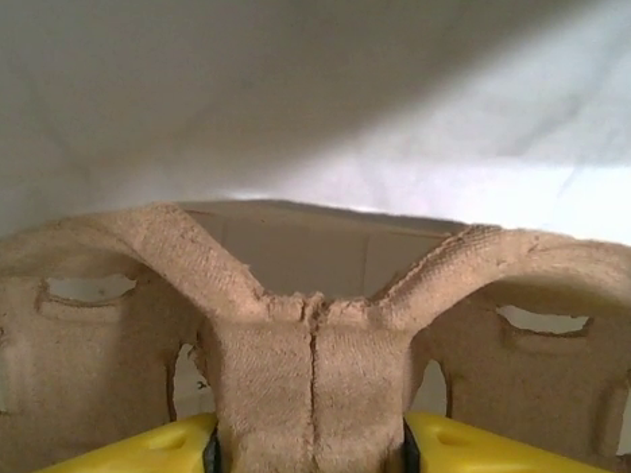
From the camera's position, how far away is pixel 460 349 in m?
0.111

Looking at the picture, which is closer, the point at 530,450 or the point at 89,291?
the point at 530,450

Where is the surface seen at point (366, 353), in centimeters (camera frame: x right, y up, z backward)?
(0.7, -1.7, -7.7)

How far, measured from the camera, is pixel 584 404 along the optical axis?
11.1 cm

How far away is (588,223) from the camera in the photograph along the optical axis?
76 millimetres

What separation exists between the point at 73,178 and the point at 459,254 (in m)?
0.058

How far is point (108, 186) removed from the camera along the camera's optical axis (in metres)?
0.079

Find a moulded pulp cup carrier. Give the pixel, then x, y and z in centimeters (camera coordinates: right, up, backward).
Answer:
(308, 365), at (-0.1, -1.9, -7.6)

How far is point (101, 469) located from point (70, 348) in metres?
0.047

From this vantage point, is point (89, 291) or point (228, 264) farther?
point (89, 291)

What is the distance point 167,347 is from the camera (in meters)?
0.108

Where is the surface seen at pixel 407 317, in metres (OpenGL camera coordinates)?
(0.013, -0.012, -0.077)

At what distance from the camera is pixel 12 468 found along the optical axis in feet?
0.373

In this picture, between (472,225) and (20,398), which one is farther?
(20,398)

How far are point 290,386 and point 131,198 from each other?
3.6cm

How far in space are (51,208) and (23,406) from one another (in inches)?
2.25

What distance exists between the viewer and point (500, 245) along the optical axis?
7.7 centimetres

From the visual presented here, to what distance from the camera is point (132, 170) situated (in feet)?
0.258
